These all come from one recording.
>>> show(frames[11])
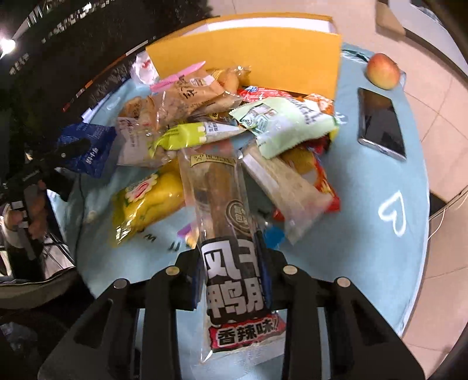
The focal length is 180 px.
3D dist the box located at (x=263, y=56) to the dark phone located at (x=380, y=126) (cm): 18.8
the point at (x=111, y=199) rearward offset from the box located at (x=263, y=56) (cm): 3.6
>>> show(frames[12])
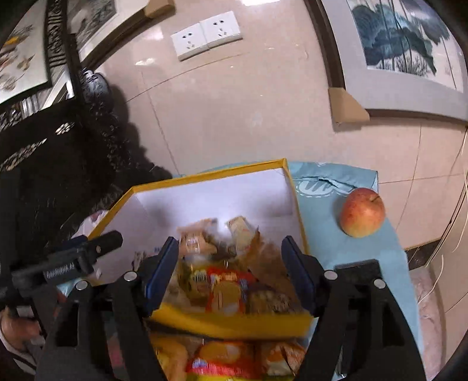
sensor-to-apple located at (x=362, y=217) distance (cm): 21.0
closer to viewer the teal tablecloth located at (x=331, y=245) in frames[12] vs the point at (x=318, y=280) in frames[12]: point at (x=318, y=280) in frames[12]
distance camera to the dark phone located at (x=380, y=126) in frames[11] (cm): 17.6
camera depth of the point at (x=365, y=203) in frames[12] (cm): 21.1
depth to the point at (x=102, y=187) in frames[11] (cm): 24.0
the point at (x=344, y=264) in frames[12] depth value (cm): 21.1
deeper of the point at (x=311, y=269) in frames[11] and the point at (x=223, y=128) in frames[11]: point at (x=223, y=128) in frames[11]
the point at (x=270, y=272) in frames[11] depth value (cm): 7.7
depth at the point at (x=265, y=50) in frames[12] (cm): 32.4
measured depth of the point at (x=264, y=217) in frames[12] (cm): 34.0
